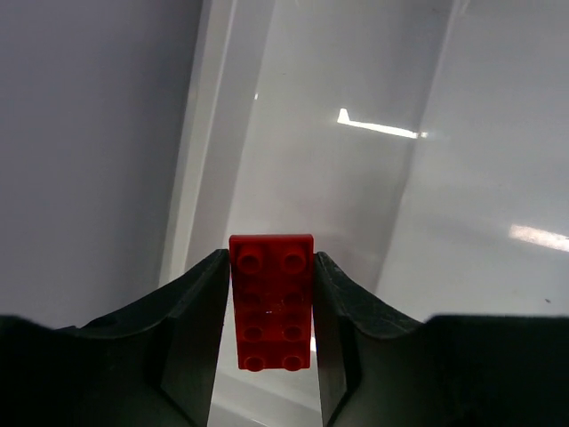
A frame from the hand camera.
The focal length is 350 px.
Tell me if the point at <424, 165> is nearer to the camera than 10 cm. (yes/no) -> No
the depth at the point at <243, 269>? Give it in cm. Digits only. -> 13.0
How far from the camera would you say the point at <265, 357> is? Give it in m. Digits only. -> 0.145
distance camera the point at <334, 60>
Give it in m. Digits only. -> 0.181
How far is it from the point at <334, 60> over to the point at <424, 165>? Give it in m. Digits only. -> 0.072
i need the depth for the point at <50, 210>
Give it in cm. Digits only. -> 19.3
